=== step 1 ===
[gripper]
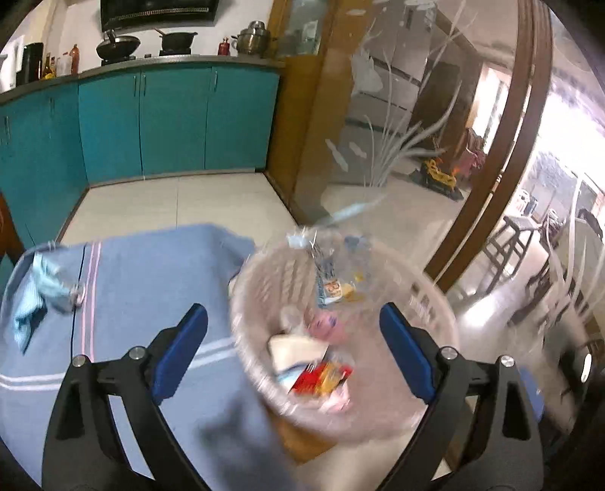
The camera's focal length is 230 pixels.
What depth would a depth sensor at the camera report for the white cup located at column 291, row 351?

0.334 metres

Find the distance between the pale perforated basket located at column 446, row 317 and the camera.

0.253 metres

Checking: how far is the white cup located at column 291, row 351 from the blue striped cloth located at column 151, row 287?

0.226 metres

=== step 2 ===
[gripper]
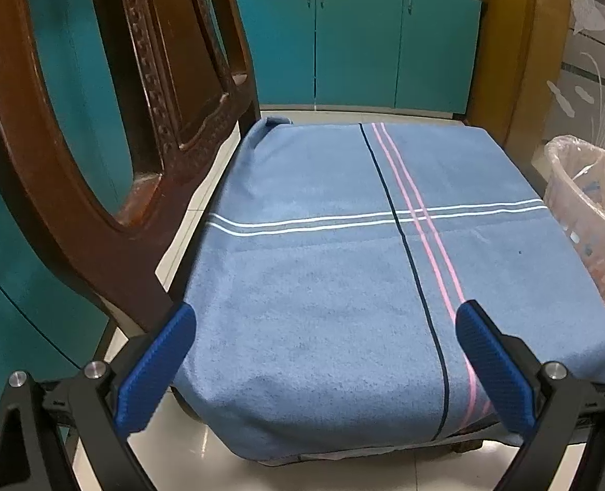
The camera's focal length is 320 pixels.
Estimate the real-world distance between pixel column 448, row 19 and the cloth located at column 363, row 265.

1.546 metres

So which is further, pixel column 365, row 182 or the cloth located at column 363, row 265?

pixel column 365, row 182

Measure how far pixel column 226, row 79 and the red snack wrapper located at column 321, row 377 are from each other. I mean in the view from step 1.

1.429 metres

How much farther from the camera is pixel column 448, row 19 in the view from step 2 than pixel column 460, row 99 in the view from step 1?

0.782 metres

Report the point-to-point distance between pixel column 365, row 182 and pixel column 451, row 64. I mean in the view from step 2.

1.438 metres

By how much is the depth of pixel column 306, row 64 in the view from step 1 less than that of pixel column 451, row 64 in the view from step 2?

0.377 metres

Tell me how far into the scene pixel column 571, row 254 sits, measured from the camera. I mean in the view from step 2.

0.253 metres

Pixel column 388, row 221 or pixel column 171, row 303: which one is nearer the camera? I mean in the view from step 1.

pixel column 171, row 303

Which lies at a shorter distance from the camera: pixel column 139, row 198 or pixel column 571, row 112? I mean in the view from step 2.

pixel column 139, row 198

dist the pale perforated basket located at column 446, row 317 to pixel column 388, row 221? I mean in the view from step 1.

0.451 metres

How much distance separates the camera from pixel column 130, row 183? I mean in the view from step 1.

1.210 metres

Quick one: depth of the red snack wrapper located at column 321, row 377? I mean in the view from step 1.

0.298 metres

